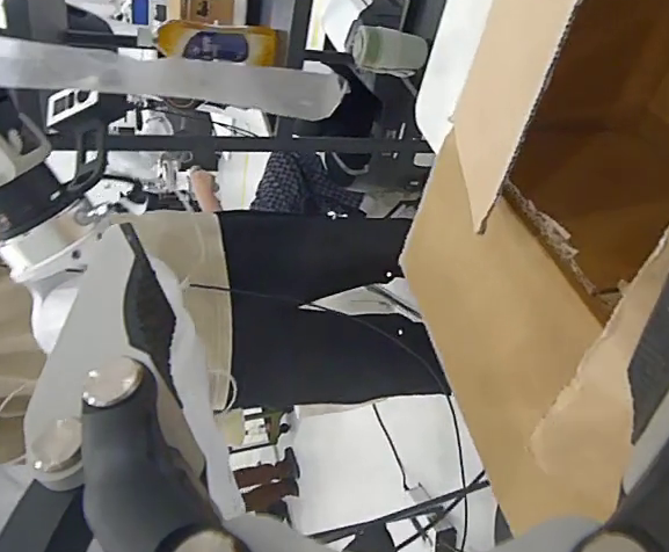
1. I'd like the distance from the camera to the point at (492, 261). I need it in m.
0.310 metres.
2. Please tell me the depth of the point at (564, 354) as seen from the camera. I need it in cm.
25.8 centimetres.
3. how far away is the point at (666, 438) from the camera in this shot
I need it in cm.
7.2 centimetres.
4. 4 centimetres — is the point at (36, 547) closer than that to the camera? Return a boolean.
False
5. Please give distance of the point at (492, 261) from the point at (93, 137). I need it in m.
0.345 metres.
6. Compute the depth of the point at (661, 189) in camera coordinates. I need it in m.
0.308 metres.
